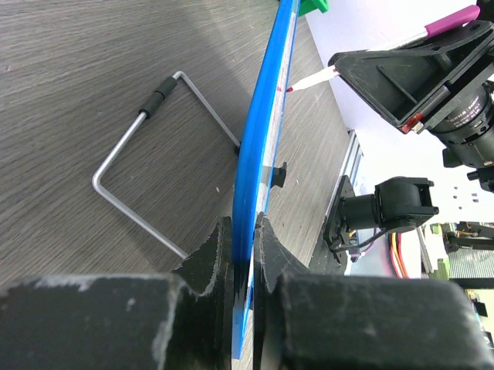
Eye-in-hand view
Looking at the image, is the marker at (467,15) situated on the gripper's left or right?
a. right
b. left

a.

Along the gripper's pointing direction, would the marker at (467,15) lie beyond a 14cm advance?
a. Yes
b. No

a.

